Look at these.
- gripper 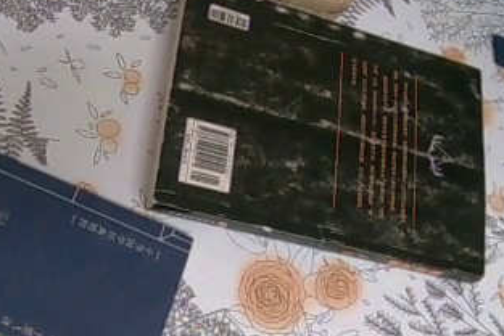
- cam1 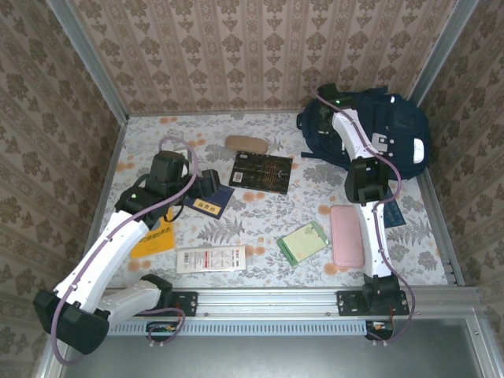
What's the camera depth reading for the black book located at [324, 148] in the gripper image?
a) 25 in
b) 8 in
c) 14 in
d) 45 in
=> c)
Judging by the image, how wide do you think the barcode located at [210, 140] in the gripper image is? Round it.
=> 1 in
